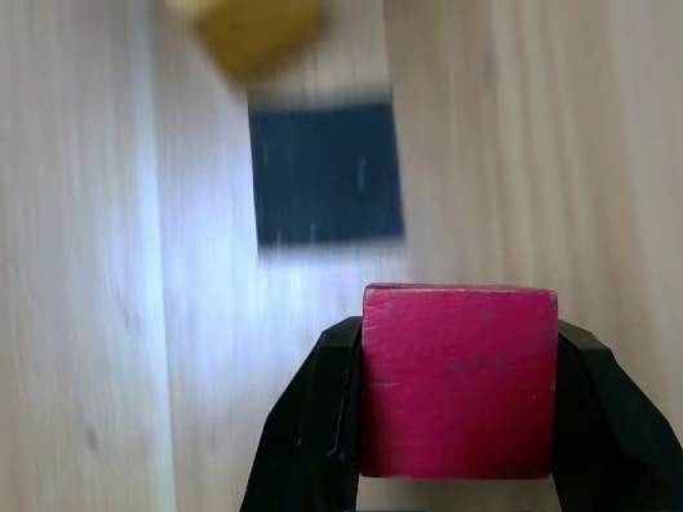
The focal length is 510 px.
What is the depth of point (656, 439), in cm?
8.4
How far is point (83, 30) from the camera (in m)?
0.167
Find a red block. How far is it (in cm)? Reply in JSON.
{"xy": [460, 379], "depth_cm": 11.1}
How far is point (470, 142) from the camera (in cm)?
17.4
